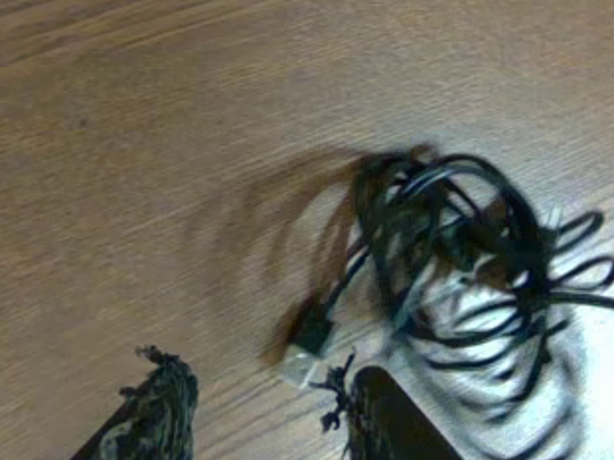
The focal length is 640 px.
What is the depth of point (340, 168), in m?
0.261
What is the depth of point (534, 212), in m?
0.302
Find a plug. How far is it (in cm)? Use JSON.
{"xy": [312, 328], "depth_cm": 25.8}
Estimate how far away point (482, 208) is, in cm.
29.1
